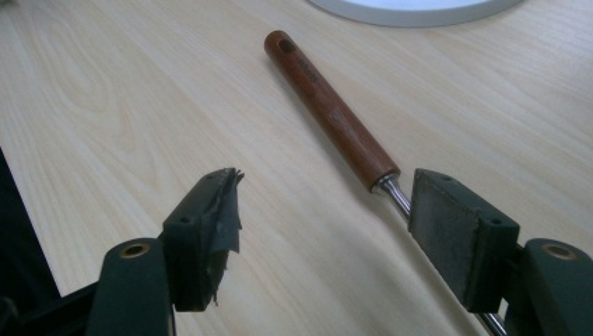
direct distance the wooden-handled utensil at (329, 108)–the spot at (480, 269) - 4.1 in
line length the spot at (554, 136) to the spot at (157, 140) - 8.5 in
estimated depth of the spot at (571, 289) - 2.1 in
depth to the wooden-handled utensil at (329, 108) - 6.1 in
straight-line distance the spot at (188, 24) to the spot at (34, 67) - 4.8 in
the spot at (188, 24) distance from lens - 9.2 in
